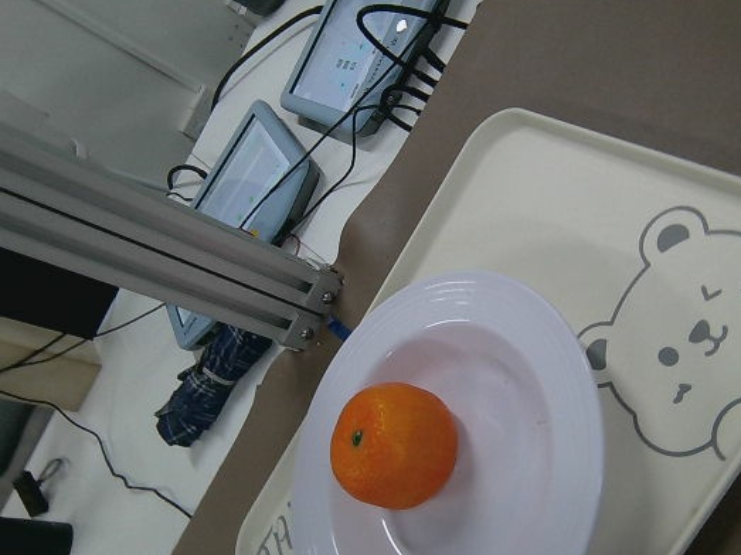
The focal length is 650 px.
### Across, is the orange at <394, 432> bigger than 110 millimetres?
no

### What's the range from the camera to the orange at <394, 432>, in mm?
347

